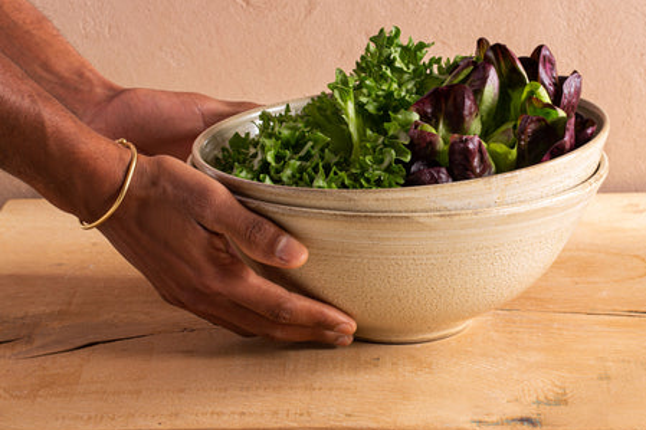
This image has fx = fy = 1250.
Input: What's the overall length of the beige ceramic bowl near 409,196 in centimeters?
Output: 25.6 cm.
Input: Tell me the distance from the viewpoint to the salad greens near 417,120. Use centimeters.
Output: 84.9 cm.
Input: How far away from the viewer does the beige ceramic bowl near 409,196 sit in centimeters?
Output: 80.3 cm.
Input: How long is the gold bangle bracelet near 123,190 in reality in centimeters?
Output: 5.9 cm.
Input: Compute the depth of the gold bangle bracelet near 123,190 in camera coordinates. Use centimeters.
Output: 85.9 cm.
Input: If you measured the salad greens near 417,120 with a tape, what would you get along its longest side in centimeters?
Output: 25.5 cm.
